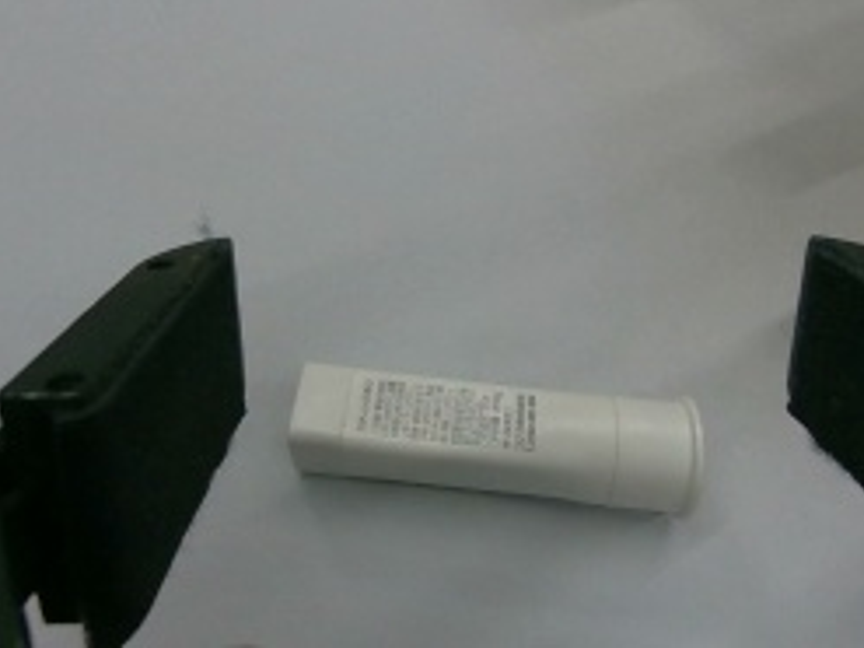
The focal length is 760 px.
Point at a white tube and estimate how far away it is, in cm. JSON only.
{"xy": [599, 450], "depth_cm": 16.1}
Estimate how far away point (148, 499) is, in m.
0.073
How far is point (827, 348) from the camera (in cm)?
8.8
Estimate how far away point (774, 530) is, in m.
0.176
